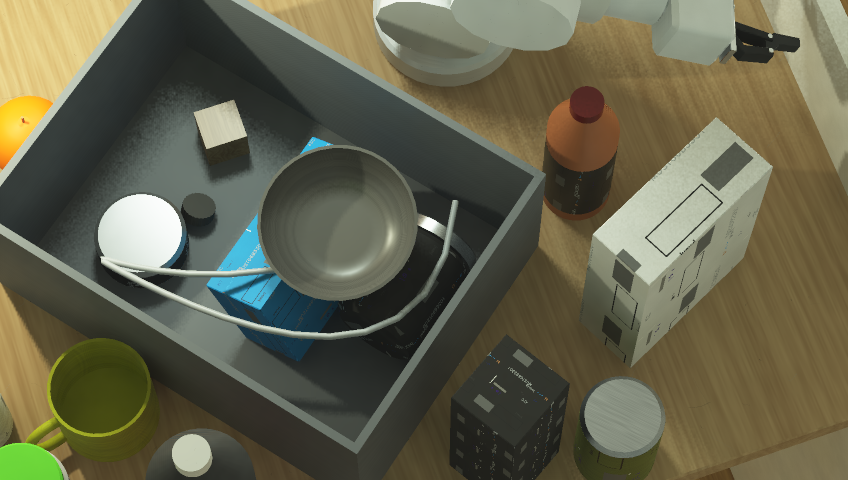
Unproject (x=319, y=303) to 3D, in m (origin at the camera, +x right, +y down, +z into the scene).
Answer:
(-0.094, 0.057, 2.238)

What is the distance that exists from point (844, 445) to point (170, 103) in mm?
813

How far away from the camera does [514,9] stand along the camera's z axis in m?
2.107

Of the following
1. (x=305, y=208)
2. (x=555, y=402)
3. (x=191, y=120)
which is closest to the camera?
(x=555, y=402)

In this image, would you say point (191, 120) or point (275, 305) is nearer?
point (275, 305)

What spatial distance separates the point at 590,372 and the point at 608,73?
0.992 ft

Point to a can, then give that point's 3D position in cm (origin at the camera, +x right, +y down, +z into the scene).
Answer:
(142, 236), at (-25.8, -0.3, 227.8)

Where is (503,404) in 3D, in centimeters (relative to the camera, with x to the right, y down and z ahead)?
(6.6, 13.6, 205.0)

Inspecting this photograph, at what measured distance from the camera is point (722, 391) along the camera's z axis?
226.1cm

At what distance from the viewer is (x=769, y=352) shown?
7.463 feet

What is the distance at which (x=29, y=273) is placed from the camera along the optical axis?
2200 millimetres

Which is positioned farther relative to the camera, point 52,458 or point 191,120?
point 191,120

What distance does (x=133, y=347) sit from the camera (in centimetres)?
220.8

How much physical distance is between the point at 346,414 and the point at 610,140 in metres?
0.345

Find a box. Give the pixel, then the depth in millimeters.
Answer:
(672,241), 2083 millimeters

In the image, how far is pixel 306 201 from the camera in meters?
2.198

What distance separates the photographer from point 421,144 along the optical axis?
2.247 meters

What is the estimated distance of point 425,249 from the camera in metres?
2.217

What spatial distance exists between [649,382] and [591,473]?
116 millimetres
